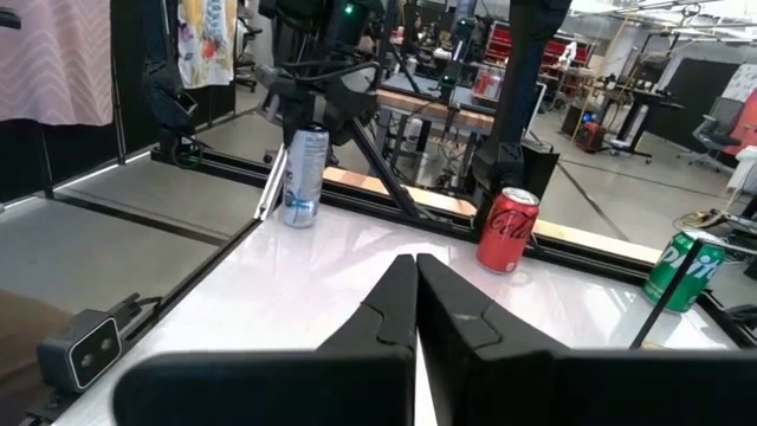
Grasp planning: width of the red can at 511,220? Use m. 0.066 m
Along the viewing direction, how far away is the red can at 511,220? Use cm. 56.4 cm
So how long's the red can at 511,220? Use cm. 13.3 cm
